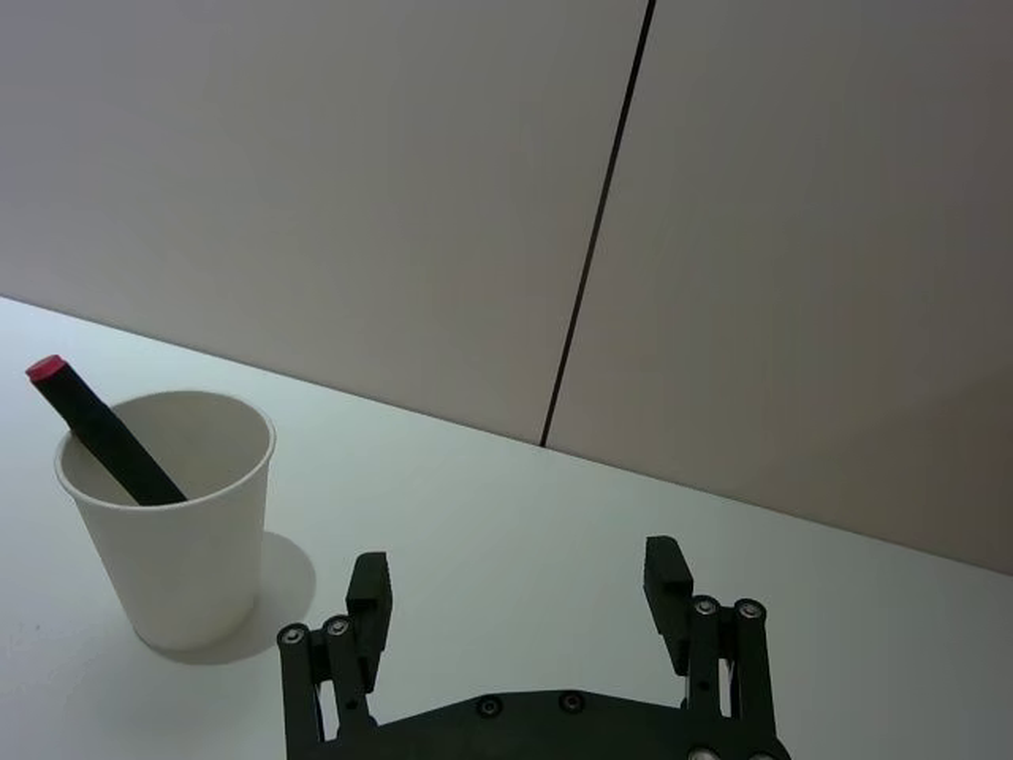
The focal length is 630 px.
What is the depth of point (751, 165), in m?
0.371
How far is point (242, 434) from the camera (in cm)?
31.9
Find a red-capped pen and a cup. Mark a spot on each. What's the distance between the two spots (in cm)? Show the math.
Red-capped pen: at (95, 423), depth ≈ 27.5 cm
Cup: at (165, 537), depth ≈ 25.9 cm
Gap across the image ≈ 6.1 cm
Depth gap = 27.5 − 25.9 = 1.6 cm
Total distance = √(gap across the image² + depth gap²) = √(6.1² + 1.6²) = 6.3 cm
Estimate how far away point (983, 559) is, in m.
0.468
